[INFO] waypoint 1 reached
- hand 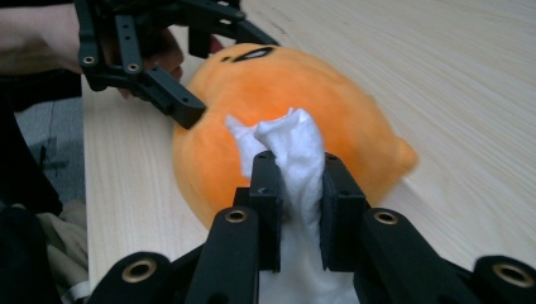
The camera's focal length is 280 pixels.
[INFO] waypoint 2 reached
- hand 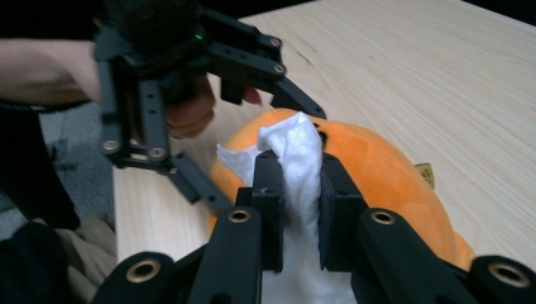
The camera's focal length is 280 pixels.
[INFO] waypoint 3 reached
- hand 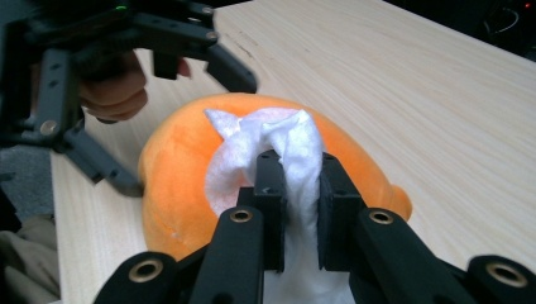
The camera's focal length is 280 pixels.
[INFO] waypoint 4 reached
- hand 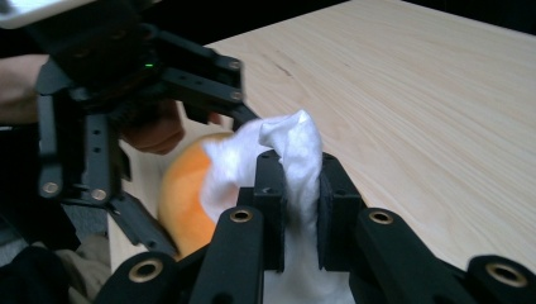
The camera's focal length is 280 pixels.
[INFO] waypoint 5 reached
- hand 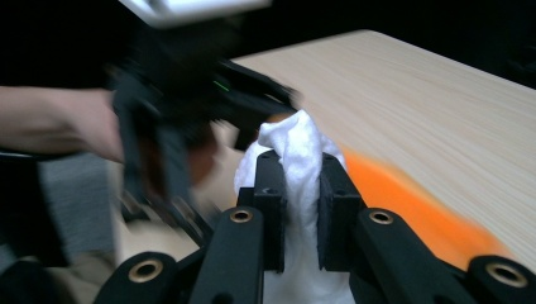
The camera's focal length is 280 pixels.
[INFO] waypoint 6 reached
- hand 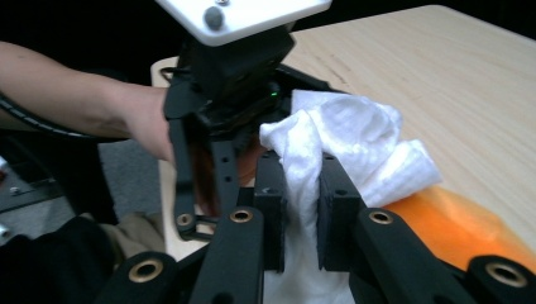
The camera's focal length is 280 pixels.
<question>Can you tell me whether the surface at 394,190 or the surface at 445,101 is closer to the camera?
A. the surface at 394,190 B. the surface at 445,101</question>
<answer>A. the surface at 394,190</answer>
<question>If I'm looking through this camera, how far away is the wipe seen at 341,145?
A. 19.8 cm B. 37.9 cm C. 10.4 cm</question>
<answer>C. 10.4 cm</answer>
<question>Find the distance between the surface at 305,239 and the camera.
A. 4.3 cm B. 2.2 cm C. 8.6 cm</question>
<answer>C. 8.6 cm</answer>
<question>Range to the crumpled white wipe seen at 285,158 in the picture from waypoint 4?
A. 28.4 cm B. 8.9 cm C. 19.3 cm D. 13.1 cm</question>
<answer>B. 8.9 cm</answer>
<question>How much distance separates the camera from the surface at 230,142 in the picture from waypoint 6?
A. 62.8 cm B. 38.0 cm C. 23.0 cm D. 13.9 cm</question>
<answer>D. 13.9 cm</answer>
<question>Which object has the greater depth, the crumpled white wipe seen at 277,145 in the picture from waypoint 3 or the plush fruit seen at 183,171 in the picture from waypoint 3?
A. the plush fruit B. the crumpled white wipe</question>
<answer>A. the plush fruit</answer>
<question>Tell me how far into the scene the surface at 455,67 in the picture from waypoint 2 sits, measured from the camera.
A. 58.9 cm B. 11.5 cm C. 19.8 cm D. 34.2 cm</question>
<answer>D. 34.2 cm</answer>
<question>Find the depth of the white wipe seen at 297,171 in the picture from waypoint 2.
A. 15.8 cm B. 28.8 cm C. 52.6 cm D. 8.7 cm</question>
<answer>D. 8.7 cm</answer>
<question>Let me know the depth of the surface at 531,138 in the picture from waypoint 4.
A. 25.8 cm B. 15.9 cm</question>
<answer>A. 25.8 cm</answer>
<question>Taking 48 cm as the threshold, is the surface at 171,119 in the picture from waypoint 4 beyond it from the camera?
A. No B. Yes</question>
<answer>A. No</answer>
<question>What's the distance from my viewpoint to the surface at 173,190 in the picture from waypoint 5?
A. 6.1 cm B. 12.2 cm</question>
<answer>B. 12.2 cm</answer>
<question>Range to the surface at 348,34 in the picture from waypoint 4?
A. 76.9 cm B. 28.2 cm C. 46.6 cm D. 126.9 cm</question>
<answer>C. 46.6 cm</answer>
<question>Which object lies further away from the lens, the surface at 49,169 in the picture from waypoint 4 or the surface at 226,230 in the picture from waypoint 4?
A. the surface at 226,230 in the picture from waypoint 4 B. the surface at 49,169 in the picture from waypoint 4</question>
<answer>B. the surface at 49,169 in the picture from waypoint 4</answer>
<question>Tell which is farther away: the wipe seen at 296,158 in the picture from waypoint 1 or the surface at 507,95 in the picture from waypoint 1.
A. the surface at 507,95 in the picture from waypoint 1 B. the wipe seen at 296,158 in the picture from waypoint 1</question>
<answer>A. the surface at 507,95 in the picture from waypoint 1</answer>
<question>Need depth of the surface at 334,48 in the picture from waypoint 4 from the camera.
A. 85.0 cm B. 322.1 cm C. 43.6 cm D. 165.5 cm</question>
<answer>C. 43.6 cm</answer>
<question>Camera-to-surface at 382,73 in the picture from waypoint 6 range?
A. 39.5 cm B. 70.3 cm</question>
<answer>A. 39.5 cm</answer>
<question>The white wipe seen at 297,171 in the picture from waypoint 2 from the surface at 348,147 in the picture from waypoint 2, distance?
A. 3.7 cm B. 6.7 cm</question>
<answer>A. 3.7 cm</answer>
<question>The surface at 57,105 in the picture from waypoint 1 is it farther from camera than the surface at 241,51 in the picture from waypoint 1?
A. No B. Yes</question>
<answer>B. Yes</answer>
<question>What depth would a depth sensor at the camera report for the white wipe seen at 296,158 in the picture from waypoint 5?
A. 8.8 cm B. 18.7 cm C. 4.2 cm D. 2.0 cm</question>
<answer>A. 8.8 cm</answer>
